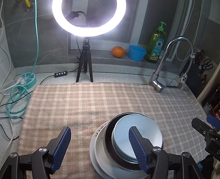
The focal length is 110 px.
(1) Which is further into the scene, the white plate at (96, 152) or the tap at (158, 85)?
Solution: The tap
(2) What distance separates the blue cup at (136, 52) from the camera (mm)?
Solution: About 579 mm
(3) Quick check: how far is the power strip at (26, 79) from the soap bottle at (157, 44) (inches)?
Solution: About 29.6 in
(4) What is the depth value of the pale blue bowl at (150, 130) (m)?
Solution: About 0.217 m
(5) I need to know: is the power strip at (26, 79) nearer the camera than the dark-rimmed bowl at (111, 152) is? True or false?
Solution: False
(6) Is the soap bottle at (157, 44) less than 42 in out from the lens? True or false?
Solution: True
